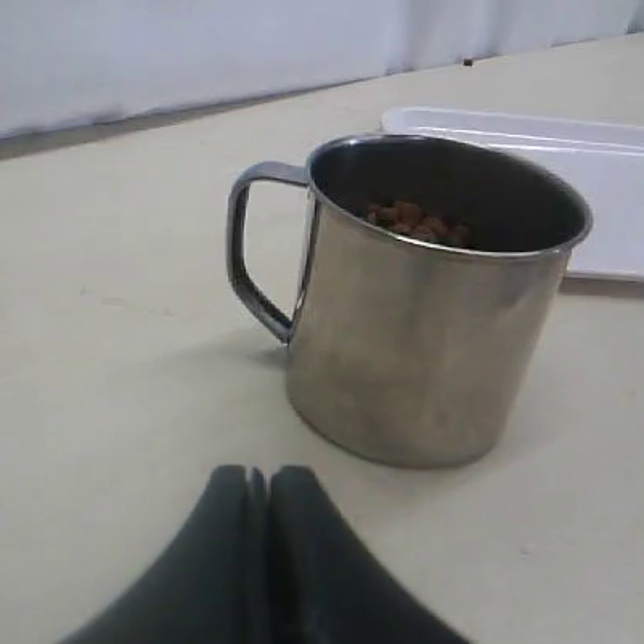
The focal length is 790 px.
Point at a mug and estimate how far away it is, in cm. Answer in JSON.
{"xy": [410, 333], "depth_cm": 21.4}
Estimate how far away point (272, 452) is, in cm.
24.2
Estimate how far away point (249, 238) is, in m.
0.35
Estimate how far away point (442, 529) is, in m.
0.22
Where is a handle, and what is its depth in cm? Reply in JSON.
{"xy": [273, 320], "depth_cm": 26.6}
